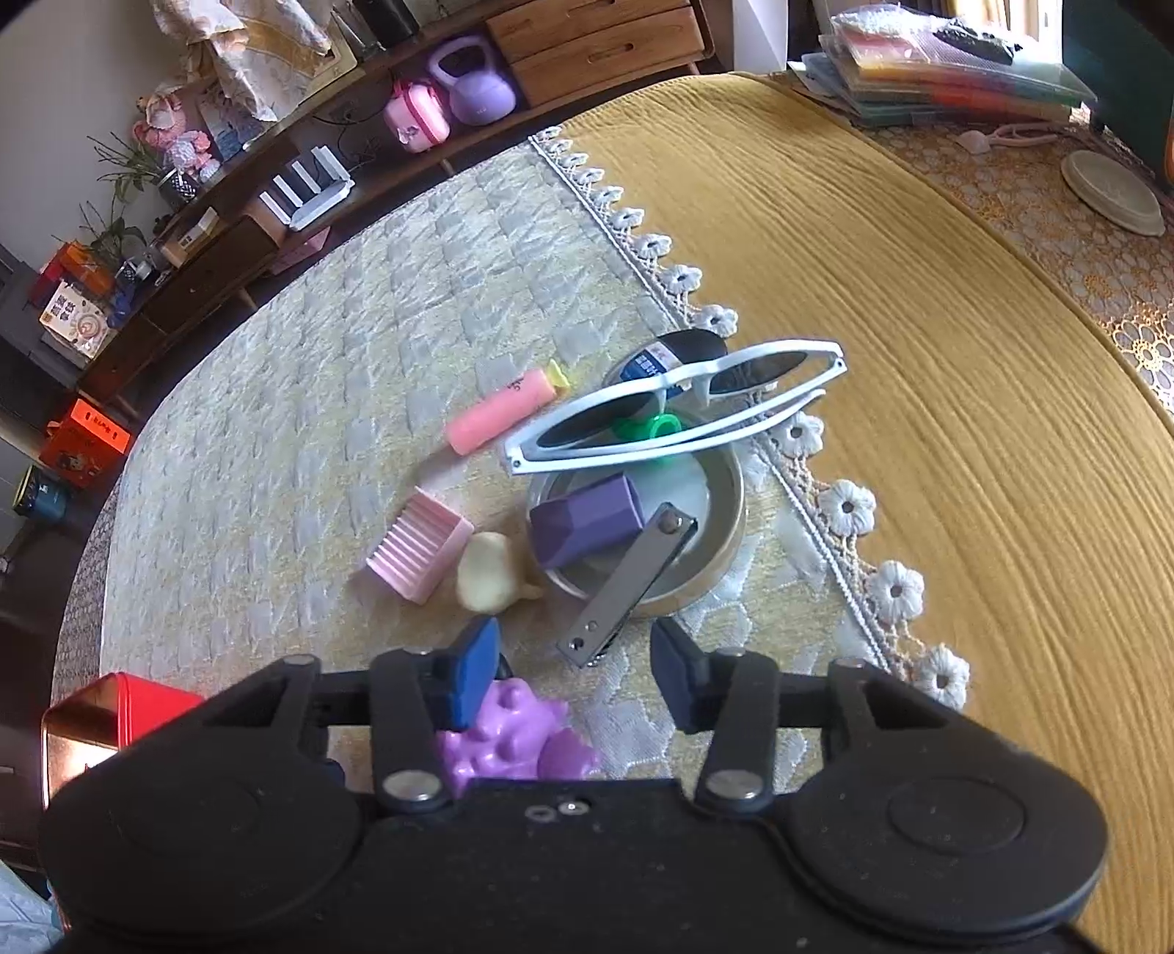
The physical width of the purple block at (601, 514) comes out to 2.0 centimeters.
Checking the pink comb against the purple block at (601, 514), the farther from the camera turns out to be the pink comb.
